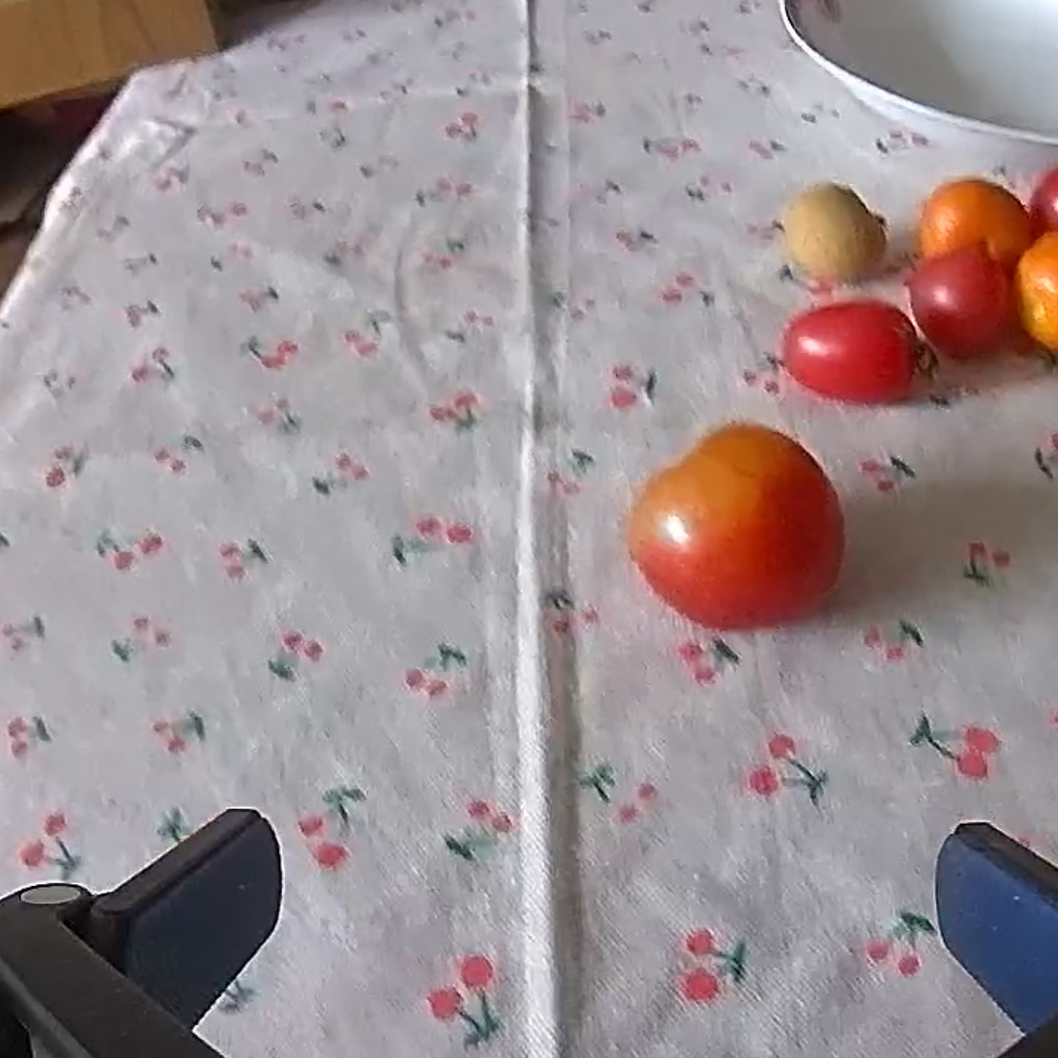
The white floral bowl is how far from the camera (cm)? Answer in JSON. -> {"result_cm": 37.8}
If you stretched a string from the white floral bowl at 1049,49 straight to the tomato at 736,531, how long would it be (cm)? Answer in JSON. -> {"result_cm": 29.7}
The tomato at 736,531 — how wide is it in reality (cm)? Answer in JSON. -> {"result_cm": 4.2}
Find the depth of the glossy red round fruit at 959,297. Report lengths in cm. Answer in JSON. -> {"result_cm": 27.2}
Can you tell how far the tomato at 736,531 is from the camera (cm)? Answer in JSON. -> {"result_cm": 21.4}
